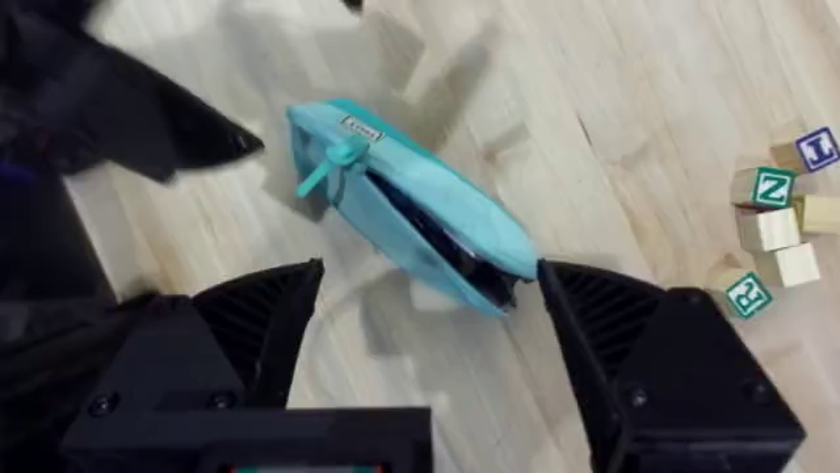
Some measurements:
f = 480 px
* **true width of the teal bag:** 8.6 centimetres
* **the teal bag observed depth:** 35.7 centimetres
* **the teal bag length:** 22.3 centimetres
